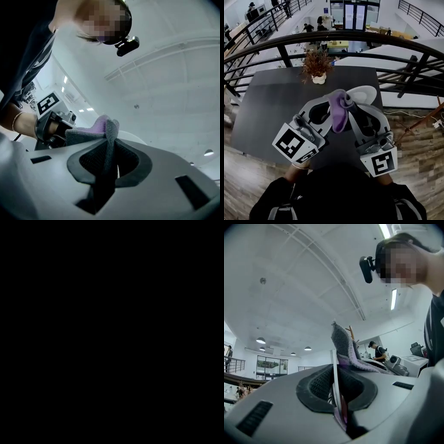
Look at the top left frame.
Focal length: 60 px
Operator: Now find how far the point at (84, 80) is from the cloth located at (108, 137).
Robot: 250.0 centimeters
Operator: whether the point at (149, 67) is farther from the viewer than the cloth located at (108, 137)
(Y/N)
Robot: Y
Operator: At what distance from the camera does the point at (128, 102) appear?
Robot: 332.7 centimeters
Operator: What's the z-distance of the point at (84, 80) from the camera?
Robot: 213.6 centimeters
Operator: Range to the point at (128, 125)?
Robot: 369.2 centimeters
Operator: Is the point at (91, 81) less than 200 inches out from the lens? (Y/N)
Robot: Y
